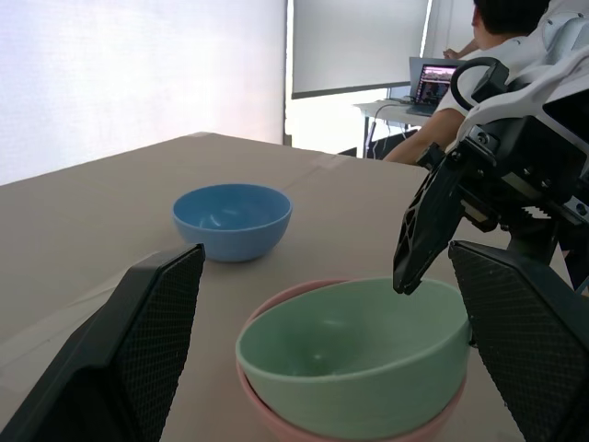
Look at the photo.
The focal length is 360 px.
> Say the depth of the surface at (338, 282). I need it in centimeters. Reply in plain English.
I'd estimate 27.5 cm.
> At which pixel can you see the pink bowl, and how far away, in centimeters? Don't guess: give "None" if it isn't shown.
(277, 420), 18.4 cm
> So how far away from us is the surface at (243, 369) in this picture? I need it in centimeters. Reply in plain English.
About 19.7 cm.
